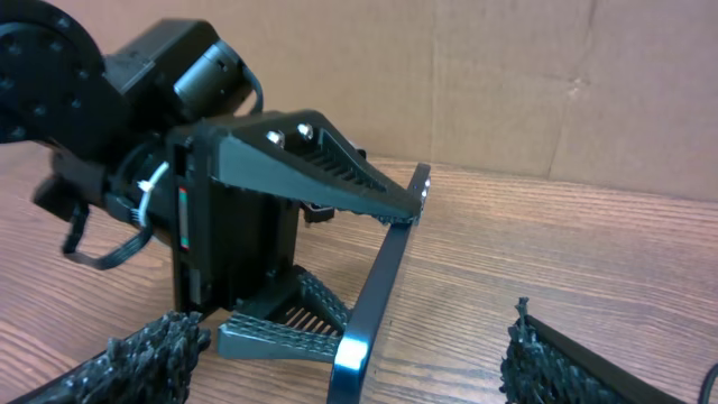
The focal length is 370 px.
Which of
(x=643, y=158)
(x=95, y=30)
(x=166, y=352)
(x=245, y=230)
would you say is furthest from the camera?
(x=95, y=30)

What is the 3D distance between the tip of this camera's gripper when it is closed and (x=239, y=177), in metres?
0.073

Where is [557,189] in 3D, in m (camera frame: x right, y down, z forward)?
(0.238, -0.013, 0.428)

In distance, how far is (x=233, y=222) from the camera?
165 millimetres

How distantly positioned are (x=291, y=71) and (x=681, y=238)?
1.583ft

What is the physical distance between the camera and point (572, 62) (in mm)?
354

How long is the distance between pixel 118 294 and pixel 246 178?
36.9 cm

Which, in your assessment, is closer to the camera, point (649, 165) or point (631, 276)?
point (631, 276)

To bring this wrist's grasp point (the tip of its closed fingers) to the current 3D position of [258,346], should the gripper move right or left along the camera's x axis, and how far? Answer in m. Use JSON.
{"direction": "left", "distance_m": 0.046}

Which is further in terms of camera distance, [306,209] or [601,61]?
[601,61]

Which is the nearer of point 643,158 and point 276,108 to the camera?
point 643,158

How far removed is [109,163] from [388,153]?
15.02 inches

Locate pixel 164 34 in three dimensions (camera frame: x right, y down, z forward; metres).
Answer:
(-0.110, -0.096, 0.208)

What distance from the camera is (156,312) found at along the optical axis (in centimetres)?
37.9

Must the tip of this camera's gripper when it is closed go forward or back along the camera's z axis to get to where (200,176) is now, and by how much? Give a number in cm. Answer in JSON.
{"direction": "forward", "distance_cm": 4.9}

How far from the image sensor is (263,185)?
13.6 cm

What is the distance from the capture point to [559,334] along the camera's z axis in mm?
78

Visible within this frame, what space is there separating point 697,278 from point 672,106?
6.37 inches

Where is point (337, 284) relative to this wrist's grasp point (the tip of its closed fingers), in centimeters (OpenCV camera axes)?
(-1.9, 5.1, 28.0)

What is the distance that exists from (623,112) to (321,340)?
0.378m

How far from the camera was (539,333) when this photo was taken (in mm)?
83

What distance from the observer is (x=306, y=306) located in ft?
0.660

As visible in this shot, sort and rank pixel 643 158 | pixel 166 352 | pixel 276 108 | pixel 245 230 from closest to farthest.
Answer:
pixel 166 352, pixel 245 230, pixel 643 158, pixel 276 108

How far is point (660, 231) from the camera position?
364mm

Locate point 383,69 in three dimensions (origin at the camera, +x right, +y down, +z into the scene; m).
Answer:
(0.033, -0.159, 0.440)

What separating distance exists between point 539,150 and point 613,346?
0.729ft

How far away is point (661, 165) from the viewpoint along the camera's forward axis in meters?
0.382
